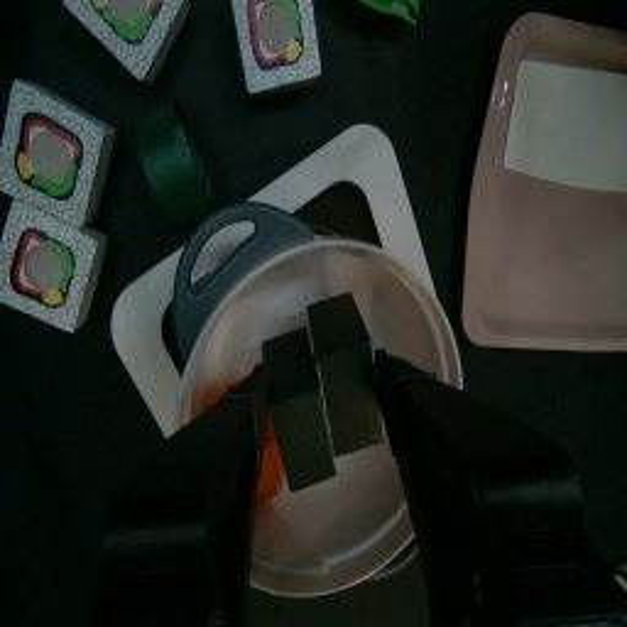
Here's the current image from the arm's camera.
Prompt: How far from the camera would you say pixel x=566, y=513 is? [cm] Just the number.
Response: 7.2

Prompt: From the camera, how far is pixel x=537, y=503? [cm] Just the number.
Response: 7.2

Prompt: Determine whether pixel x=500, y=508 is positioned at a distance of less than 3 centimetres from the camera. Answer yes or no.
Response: No.

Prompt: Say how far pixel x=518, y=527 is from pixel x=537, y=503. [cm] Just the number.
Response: 0.5

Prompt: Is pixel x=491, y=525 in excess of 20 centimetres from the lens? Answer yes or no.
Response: No.

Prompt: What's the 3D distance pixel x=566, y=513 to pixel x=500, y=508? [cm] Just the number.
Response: 1.3

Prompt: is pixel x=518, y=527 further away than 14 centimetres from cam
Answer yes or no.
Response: No.

